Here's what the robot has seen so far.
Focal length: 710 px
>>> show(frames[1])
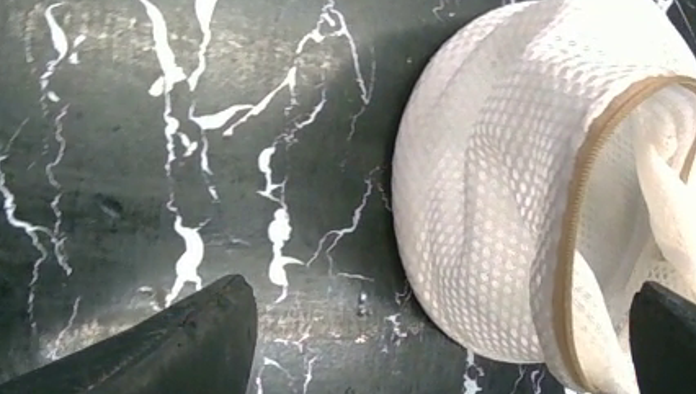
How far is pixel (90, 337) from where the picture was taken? Approx. 9.8 inches
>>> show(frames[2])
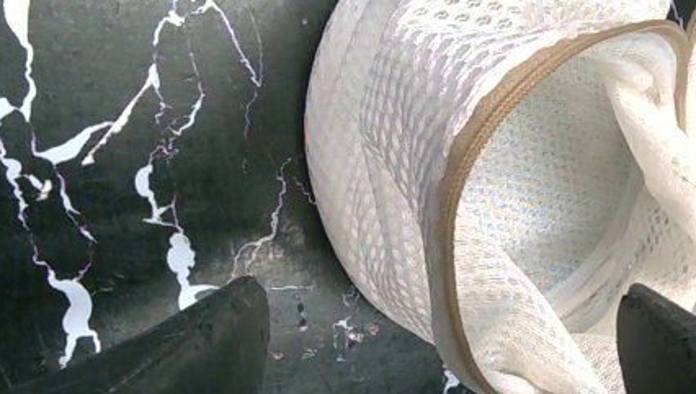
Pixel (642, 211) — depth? Approx. 10.9 inches
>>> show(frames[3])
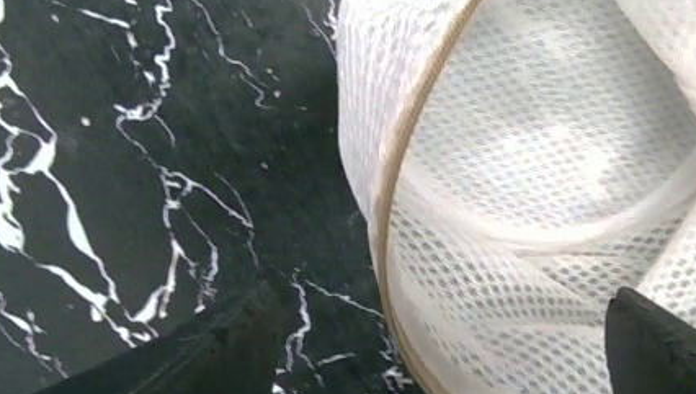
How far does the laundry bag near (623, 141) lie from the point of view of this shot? Approx. 10.8 inches
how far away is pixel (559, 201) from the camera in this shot Approx. 11.2 inches
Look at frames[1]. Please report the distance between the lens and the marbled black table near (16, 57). Approx. 9.2 inches
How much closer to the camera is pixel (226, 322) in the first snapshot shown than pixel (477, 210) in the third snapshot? 5.9 inches
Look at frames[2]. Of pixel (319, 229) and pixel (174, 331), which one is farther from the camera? Pixel (319, 229)
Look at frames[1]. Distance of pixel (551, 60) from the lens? Approx. 7.8 inches
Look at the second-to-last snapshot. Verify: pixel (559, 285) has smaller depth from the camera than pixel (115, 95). Nope
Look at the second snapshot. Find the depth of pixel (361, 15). Approx. 8.6 inches
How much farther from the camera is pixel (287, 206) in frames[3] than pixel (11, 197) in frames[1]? 2.4 inches
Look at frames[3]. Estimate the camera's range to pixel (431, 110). Approx. 10.9 inches
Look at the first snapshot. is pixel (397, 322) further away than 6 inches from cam Yep
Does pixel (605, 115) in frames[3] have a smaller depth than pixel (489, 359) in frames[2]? Nope
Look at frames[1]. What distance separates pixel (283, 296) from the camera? Approx. 10.9 inches
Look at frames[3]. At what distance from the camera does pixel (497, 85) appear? Approx. 10.7 inches
